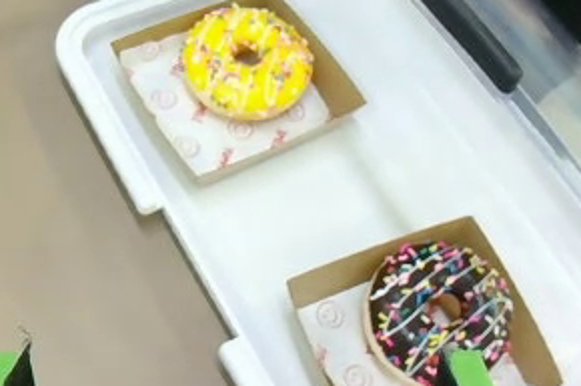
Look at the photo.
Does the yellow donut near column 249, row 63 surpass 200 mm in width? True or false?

false

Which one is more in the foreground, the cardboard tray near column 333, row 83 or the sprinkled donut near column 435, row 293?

the sprinkled donut

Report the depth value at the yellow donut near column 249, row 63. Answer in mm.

around 520 mm

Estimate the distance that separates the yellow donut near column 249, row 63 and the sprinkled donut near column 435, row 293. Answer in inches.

around 8.3 in

